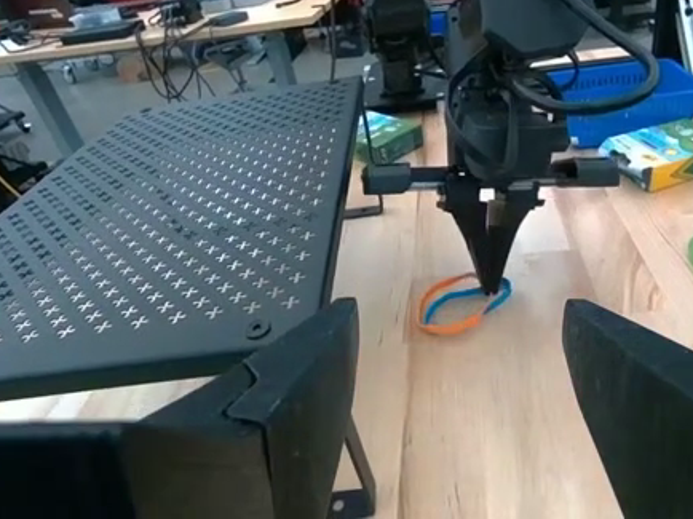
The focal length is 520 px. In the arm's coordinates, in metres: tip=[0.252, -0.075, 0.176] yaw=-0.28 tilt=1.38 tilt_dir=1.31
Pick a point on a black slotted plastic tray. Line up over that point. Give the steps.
Black slotted plastic tray: at (152, 264)
Going straight down, the gripper lands at: (483, 480)
Offset right in the picture ≈ -0.145 m
Offset up in the picture ≈ 0.121 m
Picture right, in the arm's axes = (cos(yaw), sin(yaw)) = (cos(-0.28), sin(-0.28)) = (0.961, -0.276)
Picture up, in the arm's axes = (-sin(yaw), cos(yaw)) = (0.276, 0.961)
Move = offset right × picture right + offset up × picture up = -0.145 × (0.961, -0.276) + 0.121 × (0.276, 0.961) = (-0.106, 0.156) m
Goal = tip + move = (0.252, -0.075) + (-0.106, 0.156) = (0.146, 0.081) m
Length of the move = √((-0.106)² + 0.156²) = 0.189 m
Lined up before the move (within 0.02 m)? 0.189 ≥ 0.02, so no
